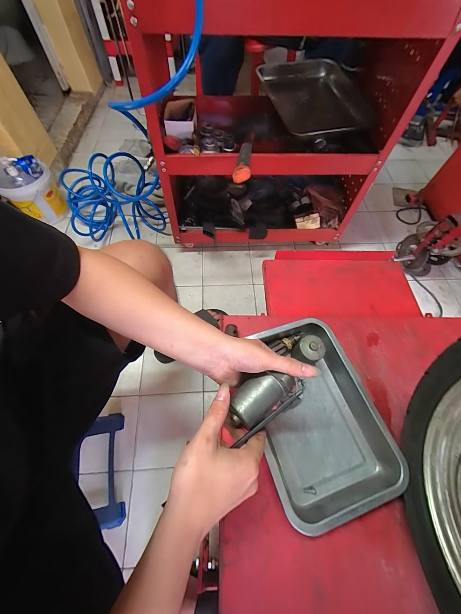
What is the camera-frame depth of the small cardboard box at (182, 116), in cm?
82.2
